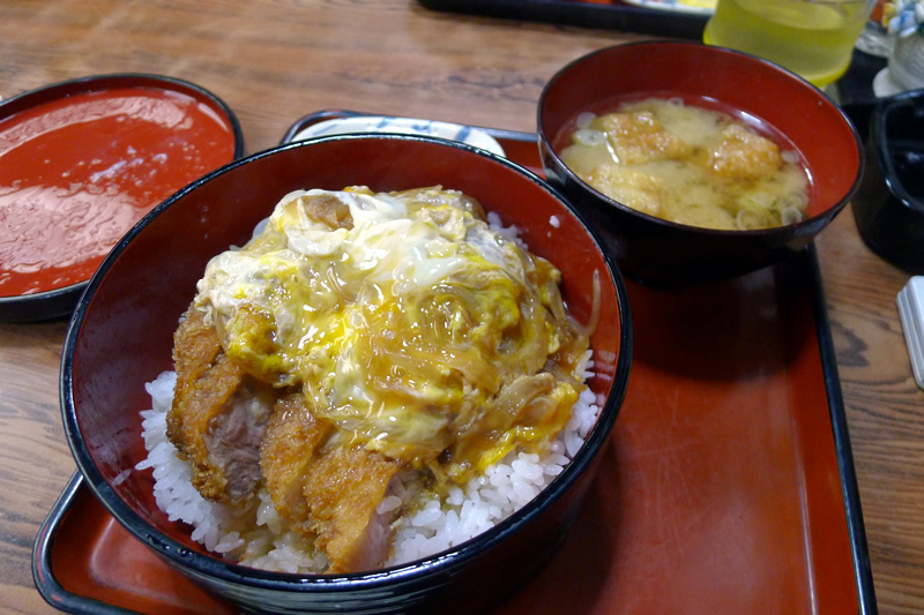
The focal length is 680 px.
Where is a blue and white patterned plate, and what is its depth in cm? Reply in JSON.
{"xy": [402, 127], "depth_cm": 29.2}
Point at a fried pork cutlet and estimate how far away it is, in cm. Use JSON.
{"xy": [216, 414], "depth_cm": 17.9}
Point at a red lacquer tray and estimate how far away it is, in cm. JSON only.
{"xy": [663, 474], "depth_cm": 21.6}
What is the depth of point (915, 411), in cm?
23.7
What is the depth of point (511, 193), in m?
0.226
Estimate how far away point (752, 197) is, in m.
0.263
